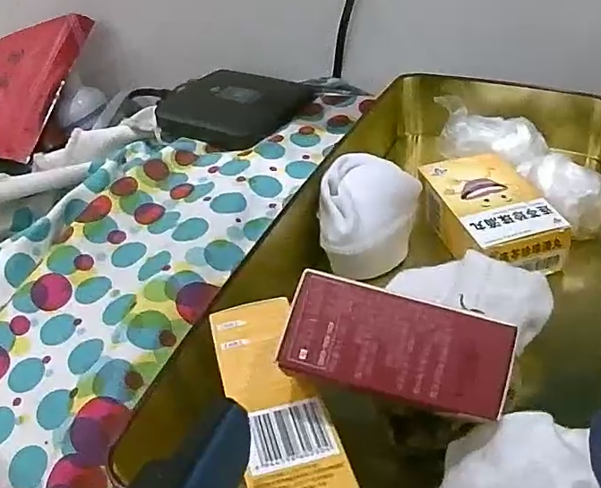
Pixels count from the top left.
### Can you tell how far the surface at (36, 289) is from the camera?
318 millimetres

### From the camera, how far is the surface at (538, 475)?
125 millimetres

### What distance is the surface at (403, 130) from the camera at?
397 millimetres

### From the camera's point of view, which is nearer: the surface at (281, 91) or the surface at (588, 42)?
the surface at (588, 42)

